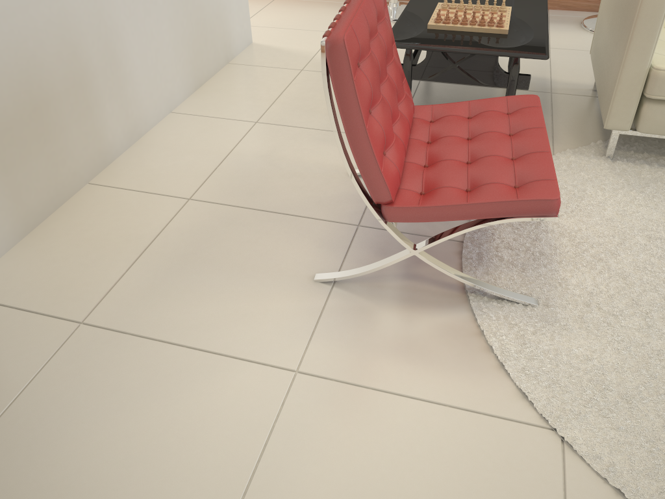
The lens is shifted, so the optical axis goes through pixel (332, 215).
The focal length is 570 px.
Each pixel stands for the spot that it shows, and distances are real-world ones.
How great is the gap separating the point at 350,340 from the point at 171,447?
0.56 meters

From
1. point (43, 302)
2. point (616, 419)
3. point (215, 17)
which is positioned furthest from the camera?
point (215, 17)

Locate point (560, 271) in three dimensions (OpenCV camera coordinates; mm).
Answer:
(750, 186, 1894)

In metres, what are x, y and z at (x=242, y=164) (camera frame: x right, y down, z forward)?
(-0.39, -0.23, 2.52)

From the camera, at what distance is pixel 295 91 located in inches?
124

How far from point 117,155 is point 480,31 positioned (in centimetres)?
173

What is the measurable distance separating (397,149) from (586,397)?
852mm

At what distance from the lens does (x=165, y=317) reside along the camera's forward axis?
177 centimetres

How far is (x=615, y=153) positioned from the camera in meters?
2.51

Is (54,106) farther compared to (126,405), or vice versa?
(54,106)

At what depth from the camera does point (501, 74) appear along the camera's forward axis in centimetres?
248

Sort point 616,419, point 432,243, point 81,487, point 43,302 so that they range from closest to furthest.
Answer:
point 81,487 → point 616,419 → point 432,243 → point 43,302

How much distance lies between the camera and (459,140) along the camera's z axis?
193cm

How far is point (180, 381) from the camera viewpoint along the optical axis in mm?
1577

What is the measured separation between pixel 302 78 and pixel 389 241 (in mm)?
1548

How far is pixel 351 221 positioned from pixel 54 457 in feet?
3.97

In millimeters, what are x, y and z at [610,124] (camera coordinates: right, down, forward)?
(1137, -372, 2350)

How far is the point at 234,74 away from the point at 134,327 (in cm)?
199

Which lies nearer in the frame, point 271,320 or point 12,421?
point 12,421

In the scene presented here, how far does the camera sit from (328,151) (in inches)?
102

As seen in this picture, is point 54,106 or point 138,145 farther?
point 138,145

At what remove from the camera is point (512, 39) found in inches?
98.6

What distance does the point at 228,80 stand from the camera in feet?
10.8
